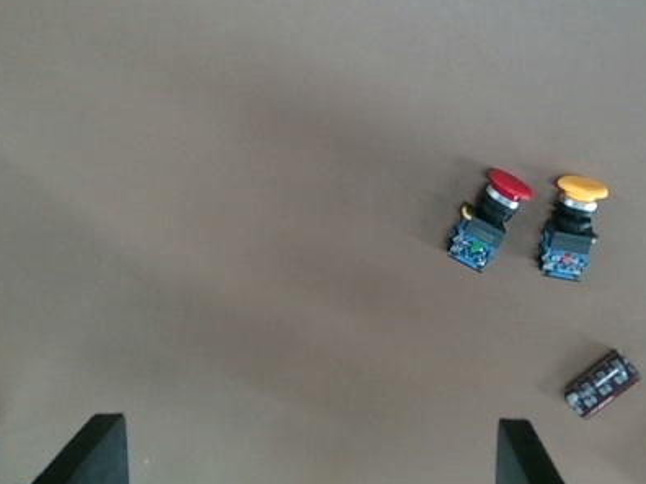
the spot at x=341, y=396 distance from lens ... 59 cm
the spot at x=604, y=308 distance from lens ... 54 cm
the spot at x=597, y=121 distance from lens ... 48 cm
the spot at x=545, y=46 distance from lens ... 47 cm
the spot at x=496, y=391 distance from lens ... 58 cm
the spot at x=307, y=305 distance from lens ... 56 cm
